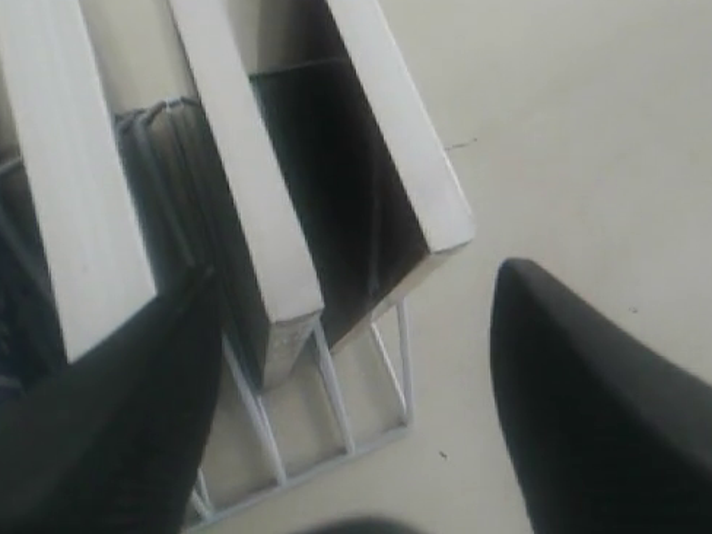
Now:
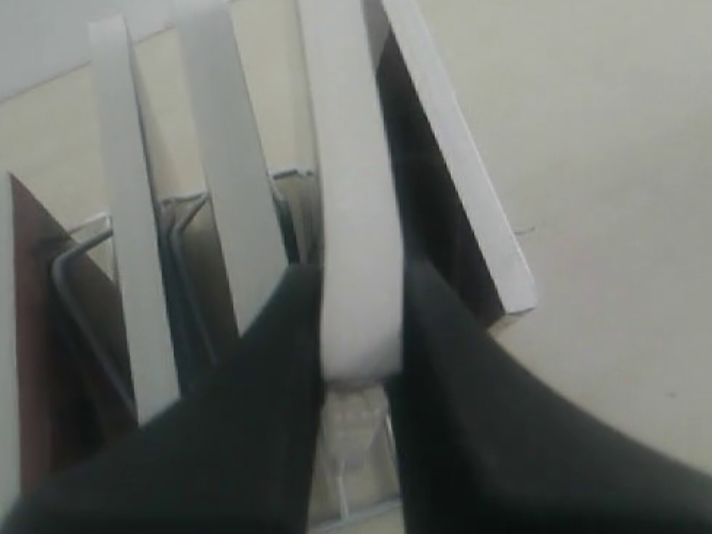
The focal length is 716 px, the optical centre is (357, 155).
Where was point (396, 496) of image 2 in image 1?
[339, 452]
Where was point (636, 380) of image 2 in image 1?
[587, 297]
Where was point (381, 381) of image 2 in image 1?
on the gripper
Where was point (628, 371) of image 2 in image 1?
[578, 289]
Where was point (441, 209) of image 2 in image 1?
[350, 128]
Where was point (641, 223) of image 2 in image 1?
[586, 129]
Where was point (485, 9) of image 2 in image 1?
out of view
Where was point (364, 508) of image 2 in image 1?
[303, 469]
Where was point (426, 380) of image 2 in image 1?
on the gripper
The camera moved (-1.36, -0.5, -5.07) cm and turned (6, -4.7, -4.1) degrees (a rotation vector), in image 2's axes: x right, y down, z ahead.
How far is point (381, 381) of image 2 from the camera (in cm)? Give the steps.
Same point in image 1: it moves with the camera, so can't triangulate
Depth ~ 10.2 cm
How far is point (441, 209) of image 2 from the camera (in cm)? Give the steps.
Same point in image 1: (350, 128)
Lens distortion: small
Without the rotation = (350, 128) rotated by (-6, 4.7, 4.1) degrees = (408, 205)
Shift in x = 408 - 441 = -33 px
Pixels from centre = 408 - 357 = 51 px
Depth = (focal length * move right - pixels from centre * move ahead) / shift = (716 * (-1.36) - 51 * (-5.07)) / (-33) = (-973.76 - (-258.57)) / (-33) = -715.19 / (-33) = 21.7 cm
